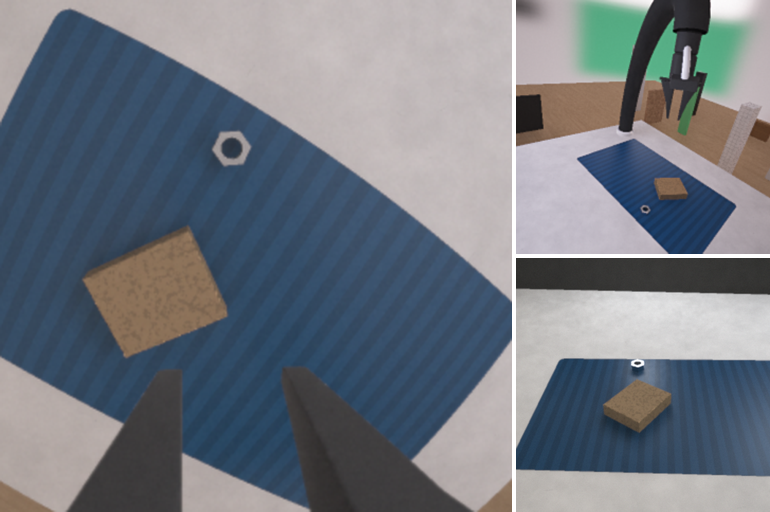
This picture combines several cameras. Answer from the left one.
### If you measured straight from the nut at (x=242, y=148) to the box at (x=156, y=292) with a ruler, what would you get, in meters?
0.134 meters

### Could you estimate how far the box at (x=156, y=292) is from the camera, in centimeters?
37.4 centimeters

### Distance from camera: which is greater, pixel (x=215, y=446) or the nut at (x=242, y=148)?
pixel (x=215, y=446)

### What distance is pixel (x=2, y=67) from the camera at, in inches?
13.1 inches

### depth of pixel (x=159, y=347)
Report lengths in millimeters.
413 millimeters

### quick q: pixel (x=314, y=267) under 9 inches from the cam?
no

